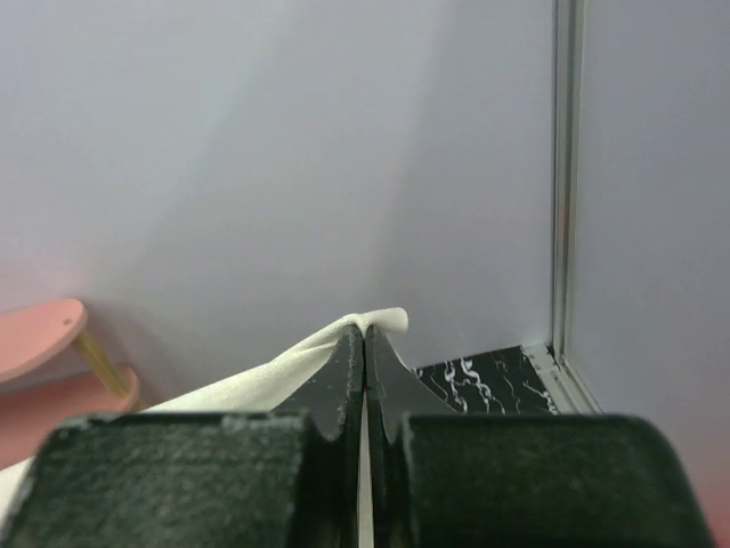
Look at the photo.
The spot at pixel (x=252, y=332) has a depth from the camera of 33.0 in.
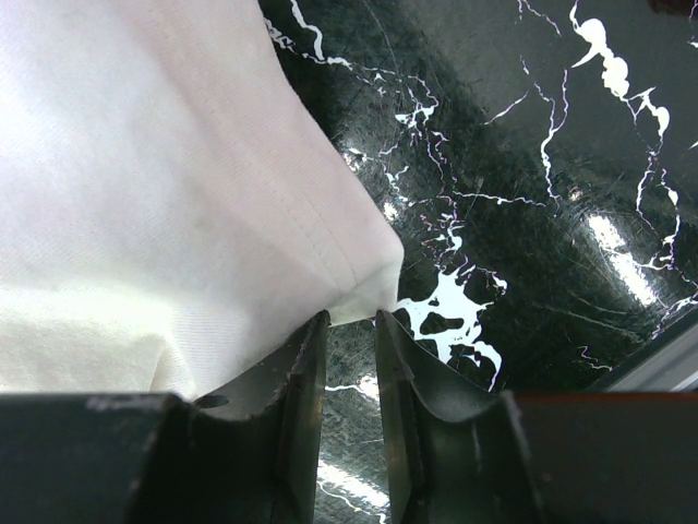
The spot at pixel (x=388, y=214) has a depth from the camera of 5.5 in.
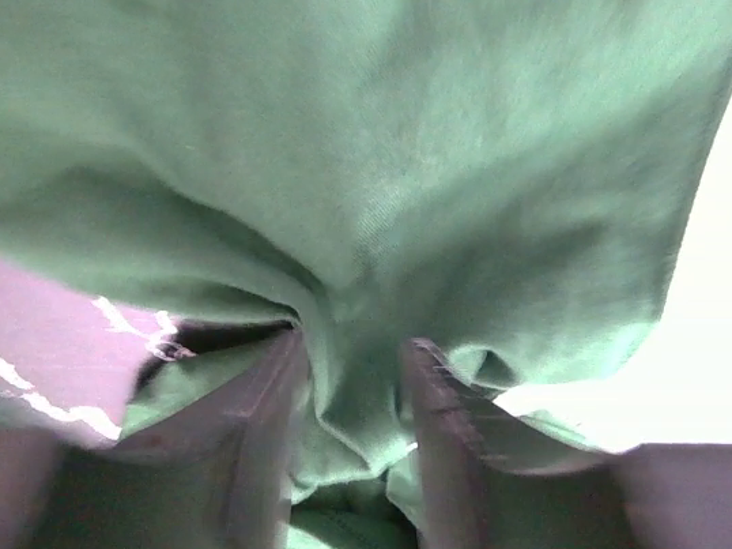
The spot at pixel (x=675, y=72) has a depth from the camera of 5.3 in.
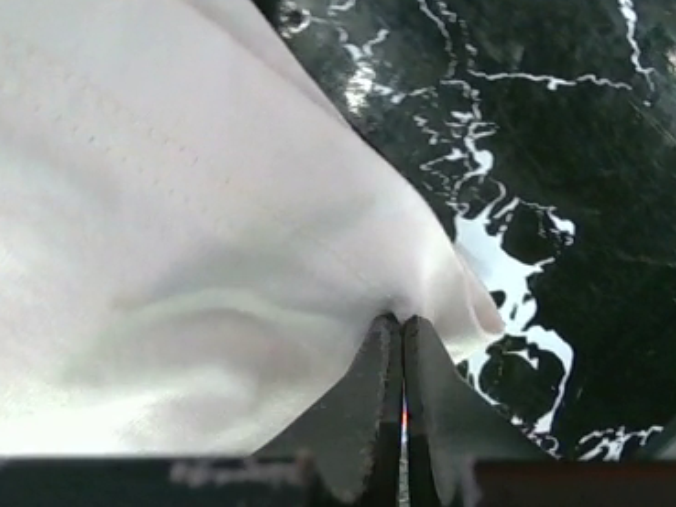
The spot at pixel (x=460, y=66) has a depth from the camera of 5.1 in.
